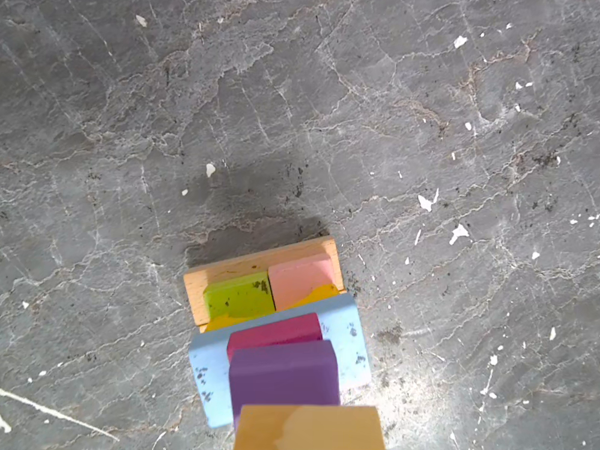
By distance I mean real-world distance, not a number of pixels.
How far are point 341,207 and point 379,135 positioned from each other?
39mm

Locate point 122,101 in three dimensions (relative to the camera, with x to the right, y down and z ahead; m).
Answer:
(-0.083, -0.054, 0.198)

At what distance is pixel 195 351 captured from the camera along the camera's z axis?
5.39 inches

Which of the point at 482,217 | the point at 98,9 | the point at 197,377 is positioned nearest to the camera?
the point at 197,377

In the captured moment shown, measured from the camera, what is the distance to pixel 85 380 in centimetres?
21.0

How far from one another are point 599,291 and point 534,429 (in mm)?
84

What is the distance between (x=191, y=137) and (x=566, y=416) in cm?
25.8

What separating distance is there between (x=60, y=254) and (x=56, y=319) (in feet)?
0.103

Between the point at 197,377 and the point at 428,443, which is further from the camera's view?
the point at 428,443

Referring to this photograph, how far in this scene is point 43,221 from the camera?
0.660ft

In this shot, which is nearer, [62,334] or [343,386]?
[343,386]

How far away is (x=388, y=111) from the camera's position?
206 millimetres

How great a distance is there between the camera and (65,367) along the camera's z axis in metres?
0.209

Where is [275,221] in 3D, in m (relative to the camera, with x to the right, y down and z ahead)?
(-0.012, -0.001, 0.207)

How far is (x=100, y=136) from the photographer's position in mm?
199

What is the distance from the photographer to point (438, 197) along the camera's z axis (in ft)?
0.694

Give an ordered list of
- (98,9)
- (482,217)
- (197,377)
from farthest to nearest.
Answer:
(482,217) → (98,9) → (197,377)

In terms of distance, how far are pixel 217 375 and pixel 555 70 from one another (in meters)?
0.214

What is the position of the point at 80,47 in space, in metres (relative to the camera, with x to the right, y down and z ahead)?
(-0.101, -0.076, 0.195)

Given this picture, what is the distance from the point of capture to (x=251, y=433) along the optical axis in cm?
8.2

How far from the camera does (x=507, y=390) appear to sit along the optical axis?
22.5 cm

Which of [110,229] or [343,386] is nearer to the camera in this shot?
[343,386]

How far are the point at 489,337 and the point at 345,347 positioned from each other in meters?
0.124
